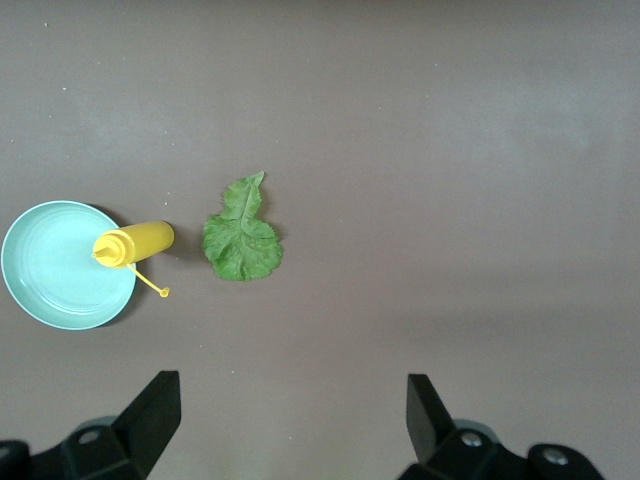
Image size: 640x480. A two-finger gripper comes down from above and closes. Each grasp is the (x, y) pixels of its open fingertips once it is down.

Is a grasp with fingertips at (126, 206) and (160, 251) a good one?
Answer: No

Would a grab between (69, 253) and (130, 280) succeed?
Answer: No

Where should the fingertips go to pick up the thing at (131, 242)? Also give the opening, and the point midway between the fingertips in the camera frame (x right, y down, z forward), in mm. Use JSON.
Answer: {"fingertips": [[109, 221], [130, 272]], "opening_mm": 67, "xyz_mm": [-244, 7, 464]}

